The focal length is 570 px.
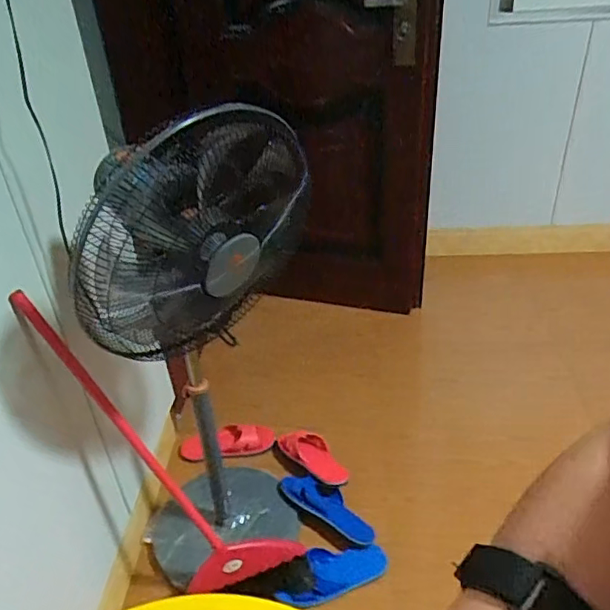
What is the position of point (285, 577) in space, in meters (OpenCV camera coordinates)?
(-0.041, 0.573, 1.191)

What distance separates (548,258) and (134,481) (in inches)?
71.04

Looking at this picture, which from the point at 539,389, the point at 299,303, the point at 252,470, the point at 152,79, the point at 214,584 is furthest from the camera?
the point at 299,303

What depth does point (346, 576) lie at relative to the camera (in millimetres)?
1235

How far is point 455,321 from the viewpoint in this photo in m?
1.972

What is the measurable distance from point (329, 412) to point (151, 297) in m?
1.005

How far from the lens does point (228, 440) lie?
62.81 inches

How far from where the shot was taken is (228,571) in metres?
1.159

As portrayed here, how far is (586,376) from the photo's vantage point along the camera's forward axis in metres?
1.926

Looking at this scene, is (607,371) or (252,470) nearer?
(252,470)

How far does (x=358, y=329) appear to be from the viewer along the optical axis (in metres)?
1.969

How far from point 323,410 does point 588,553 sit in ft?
4.826

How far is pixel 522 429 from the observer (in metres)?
1.592

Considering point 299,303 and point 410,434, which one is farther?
point 299,303

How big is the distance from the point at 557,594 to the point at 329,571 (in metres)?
1.075

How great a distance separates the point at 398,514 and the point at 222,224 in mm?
920

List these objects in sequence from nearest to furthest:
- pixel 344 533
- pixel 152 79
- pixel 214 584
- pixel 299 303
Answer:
1. pixel 152 79
2. pixel 214 584
3. pixel 344 533
4. pixel 299 303

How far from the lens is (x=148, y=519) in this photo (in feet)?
4.547

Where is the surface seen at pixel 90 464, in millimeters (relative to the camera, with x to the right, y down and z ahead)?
(-429, 318, 1132)

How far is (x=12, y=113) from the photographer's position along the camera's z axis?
0.822 m

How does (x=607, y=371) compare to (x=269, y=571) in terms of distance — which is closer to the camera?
(x=269, y=571)

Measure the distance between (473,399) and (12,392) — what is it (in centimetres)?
126.6

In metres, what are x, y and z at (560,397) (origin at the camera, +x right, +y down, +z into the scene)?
(0.812, 0.293, 1.799)
